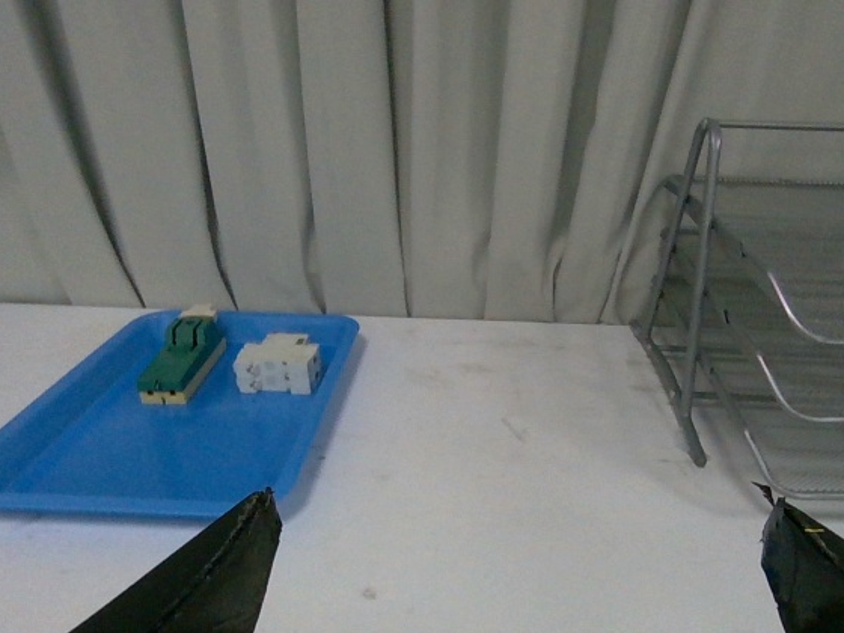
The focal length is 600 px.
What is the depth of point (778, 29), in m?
0.56
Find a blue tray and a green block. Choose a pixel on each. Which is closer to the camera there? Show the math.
Blue tray: at (112, 451), depth: about 53.0 cm
Green block: at (183, 363), depth: about 60.5 cm
Comparison: 53.0 < 60.5
Closer to the camera: blue tray
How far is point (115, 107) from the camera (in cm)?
62.4
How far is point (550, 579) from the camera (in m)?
0.41
